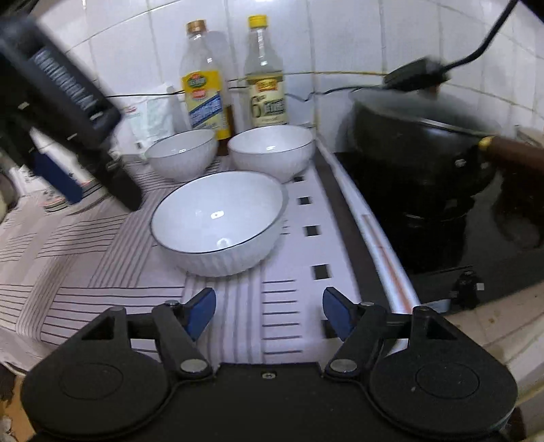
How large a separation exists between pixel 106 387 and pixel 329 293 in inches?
4.41

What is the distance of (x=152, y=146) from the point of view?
1.277ft

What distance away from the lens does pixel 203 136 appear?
41.4 centimetres

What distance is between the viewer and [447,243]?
29.1cm

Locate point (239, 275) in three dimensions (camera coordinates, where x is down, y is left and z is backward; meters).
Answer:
(0.040, 0.026, -0.234)

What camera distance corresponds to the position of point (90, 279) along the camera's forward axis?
24.5cm

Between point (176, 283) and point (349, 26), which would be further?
point (349, 26)

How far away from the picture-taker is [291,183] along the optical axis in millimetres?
348

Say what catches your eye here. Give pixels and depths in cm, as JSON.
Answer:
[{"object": "dark stove", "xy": [442, 211], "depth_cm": 30.8}]

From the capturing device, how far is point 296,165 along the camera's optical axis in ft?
1.027

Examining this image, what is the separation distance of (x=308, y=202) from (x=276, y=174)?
5.6cm

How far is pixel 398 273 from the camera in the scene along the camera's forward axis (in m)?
0.210

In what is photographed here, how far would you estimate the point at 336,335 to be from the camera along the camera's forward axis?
6.92 inches

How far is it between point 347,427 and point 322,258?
20.5 centimetres

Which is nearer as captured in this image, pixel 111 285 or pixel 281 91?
pixel 111 285

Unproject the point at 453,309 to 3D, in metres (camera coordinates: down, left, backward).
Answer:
(0.100, -0.247, -0.255)

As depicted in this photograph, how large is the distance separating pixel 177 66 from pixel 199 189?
0.351 m

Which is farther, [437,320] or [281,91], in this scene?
[281,91]
